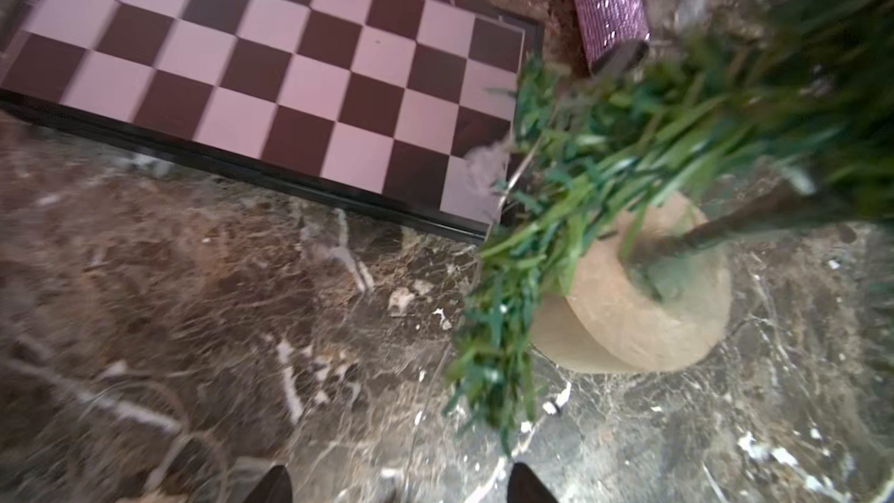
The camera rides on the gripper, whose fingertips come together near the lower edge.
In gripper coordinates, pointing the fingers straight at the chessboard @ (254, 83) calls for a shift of 0.075 m left and 0.088 m up.
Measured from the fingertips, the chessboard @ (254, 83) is 0.191 m away.
